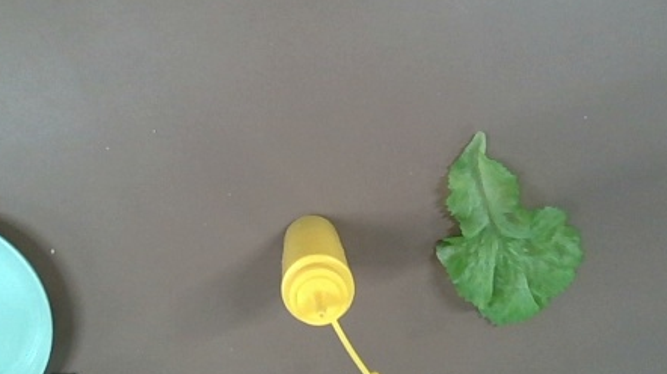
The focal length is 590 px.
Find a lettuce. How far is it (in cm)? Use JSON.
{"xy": [506, 245], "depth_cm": 51.2}
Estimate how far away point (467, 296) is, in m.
0.50
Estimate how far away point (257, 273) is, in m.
0.52
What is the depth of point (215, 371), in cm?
53.6
